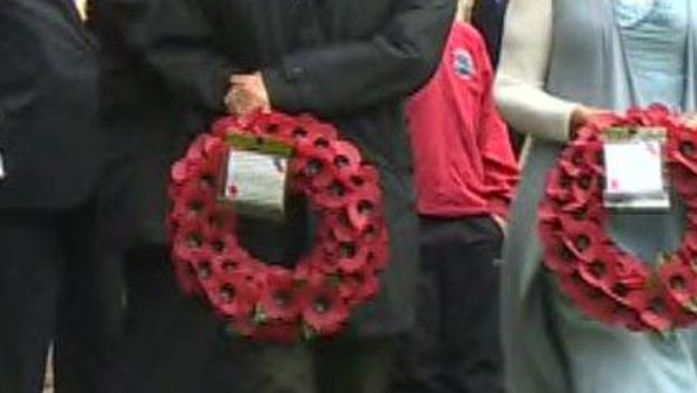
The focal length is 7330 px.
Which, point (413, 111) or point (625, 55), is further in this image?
point (413, 111)

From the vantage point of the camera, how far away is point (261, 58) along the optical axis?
16.1 meters

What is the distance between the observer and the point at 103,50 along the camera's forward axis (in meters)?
18.5

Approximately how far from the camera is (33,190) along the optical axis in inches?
750

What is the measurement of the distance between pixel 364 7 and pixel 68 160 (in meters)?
3.00

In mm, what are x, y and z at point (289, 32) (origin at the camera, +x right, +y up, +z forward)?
(-129, 362, 16140)

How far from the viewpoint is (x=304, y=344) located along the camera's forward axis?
15873mm

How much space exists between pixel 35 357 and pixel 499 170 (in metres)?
1.70

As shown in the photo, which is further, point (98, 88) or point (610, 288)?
point (98, 88)

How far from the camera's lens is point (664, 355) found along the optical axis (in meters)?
16.0

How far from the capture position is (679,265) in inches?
620

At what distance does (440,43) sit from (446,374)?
145 inches

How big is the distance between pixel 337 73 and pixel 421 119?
4.08 metres

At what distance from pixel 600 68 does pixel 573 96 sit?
3.8 inches

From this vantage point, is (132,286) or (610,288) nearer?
(610,288)

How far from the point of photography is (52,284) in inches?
758

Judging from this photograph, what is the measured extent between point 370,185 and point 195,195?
382 mm

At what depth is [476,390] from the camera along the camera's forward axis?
19926 millimetres

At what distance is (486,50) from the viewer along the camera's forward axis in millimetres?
20728

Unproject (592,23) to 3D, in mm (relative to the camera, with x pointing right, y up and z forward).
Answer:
(539, 382, 16211)

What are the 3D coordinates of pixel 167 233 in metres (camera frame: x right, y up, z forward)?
(-0.45, -0.09, 18.35)
